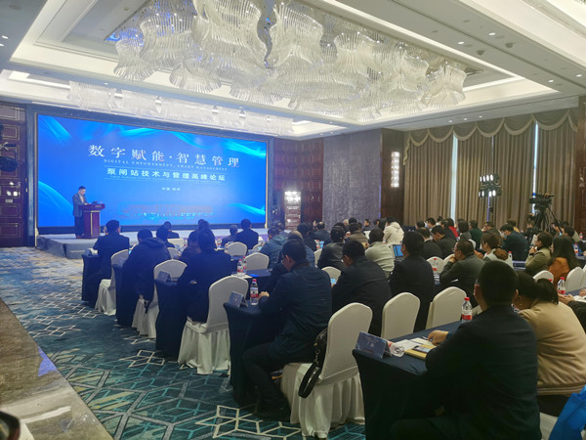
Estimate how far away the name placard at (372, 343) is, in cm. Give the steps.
Opposite edges: (356, 340), (388, 351)
True size: about 19.2 cm
Size in the image = sqrt((388 - 356)^2 + (351 - 340)^2) = 34 px
Focal length: about 460 px
Distance from the camera = focal length * true size / size in the image = 460 * 19.2 / 34 = 259.8 cm
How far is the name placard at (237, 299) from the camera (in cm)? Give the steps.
Opposite edges: (227, 303), (246, 303)
True size: about 16.4 cm
Size in the image = 246 - 227 = 19 px
Distance from the camera = focal length * true size / size in the image = 460 * 16.4 / 19 = 397.1 cm
